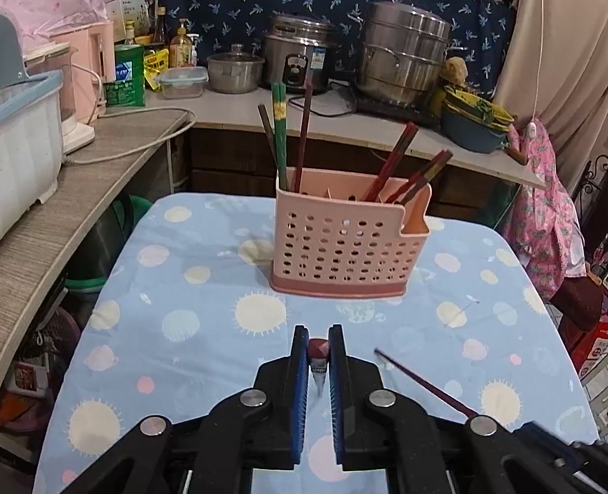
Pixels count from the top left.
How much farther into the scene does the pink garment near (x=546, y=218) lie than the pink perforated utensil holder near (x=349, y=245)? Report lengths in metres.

0.528

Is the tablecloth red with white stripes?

No, the tablecloth is light blue with pale round spots.

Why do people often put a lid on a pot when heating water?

To keep heat in so it boils faster

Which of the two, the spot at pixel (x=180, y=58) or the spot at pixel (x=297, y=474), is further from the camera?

spot at pixel (x=180, y=58)

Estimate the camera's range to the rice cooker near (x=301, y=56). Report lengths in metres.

0.895

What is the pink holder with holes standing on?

The table with the blue cloth

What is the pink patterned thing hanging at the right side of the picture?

A pink garment

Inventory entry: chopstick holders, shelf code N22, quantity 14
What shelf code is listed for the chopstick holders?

N22

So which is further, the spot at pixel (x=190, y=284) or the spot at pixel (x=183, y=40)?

spot at pixel (x=183, y=40)

